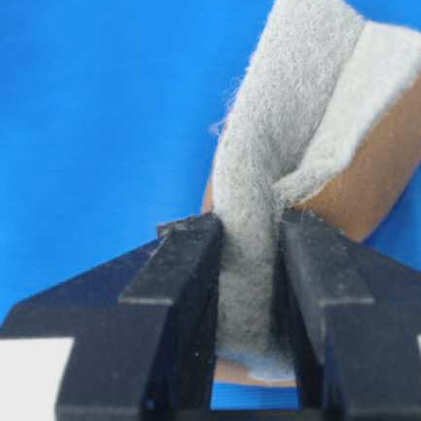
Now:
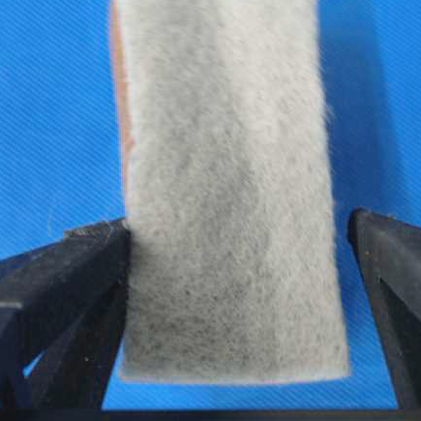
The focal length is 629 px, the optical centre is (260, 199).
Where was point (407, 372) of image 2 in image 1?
on the gripper
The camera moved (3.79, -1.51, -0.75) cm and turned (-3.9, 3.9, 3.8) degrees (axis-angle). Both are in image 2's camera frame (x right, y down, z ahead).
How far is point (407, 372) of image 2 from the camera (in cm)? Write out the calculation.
Same point in image 1: it moves with the camera, so can't triangulate
Depth by eye: about 12.2 cm
